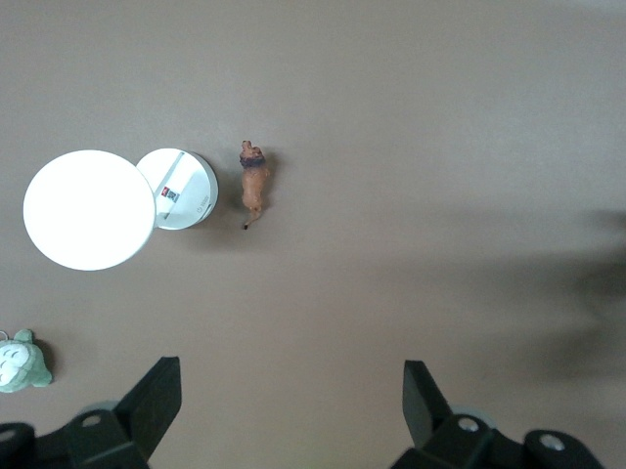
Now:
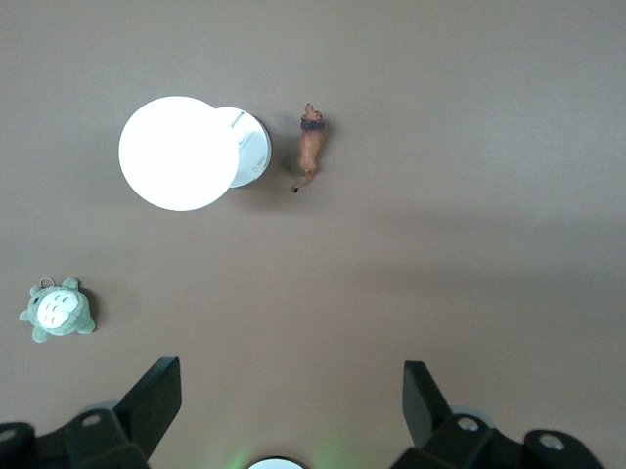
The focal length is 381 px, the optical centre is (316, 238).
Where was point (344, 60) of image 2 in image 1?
[285, 91]
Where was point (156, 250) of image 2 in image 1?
[108, 296]
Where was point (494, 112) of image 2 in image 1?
[446, 134]
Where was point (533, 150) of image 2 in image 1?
[491, 171]
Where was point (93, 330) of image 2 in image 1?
[50, 382]
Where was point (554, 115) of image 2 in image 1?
[509, 133]
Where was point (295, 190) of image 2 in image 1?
[245, 227]
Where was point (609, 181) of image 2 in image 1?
[574, 197]
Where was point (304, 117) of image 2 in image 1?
[242, 155]
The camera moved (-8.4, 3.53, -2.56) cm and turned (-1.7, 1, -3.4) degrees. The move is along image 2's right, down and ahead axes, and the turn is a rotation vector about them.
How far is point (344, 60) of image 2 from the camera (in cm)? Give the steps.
In image 1: (285, 91)
Lens distortion: small
With the camera's turn undone = (285, 91) rotated by (1.7, -1, 3.4) degrees = (287, 76)
Shift in x = 287 − 344 = -57 px
Pixels from centre = 287 − 316 = -29 px
Depth = (focal length × move right − pixels from centre × move ahead) ÷ shift = (381 × (-8.4) − (-29) × (-2.56)) ÷ (-57) = (-3200.4 − 74.24) ÷ (-57) = -3274.64 ÷ (-57) = 57.4 cm
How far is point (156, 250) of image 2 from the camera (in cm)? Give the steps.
In image 1: (108, 296)
Lens distortion: small
With the camera's turn undone = (108, 296) rotated by (1.7, -1, 3.4) degrees = (97, 272)
Shift in x = 97 − 156 = -59 px
Pixels from centre = 97 − 316 = -219 px
Depth = (focal length × move right − pixels from centre × move ahead) ÷ shift = (381 × (-8.4) − (-219) × (-2.56)) ÷ (-59) = (-3200.4 − 560.64) ÷ (-59) = -3761.04 ÷ (-59) = 63.7 cm
